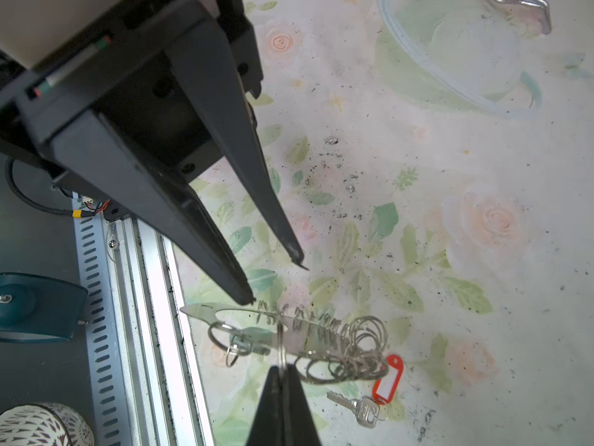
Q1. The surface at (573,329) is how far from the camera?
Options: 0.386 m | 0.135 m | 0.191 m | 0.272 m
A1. 0.272 m

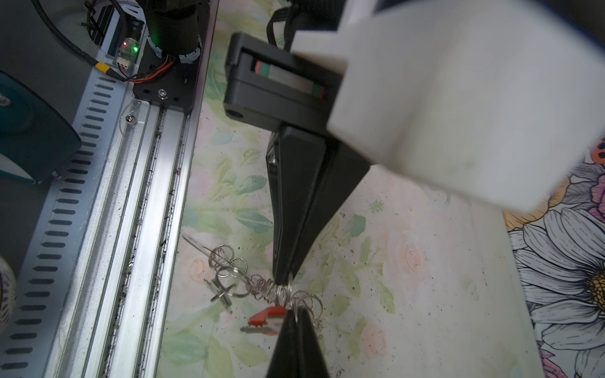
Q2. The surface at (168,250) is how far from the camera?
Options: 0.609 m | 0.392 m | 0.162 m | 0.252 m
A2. 0.252 m

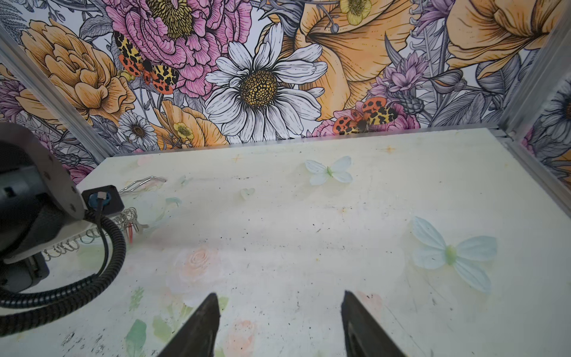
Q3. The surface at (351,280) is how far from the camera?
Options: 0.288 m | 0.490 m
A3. 0.288 m

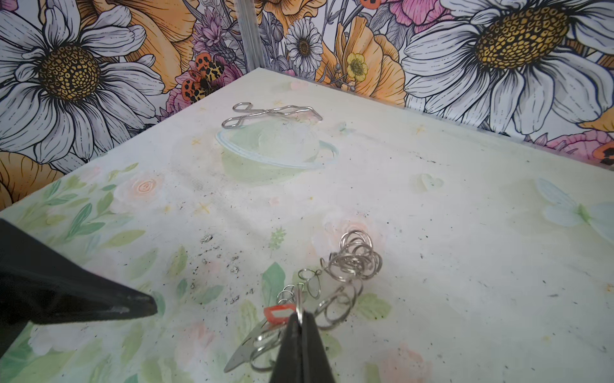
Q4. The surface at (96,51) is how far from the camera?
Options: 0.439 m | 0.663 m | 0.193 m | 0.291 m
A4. 0.439 m

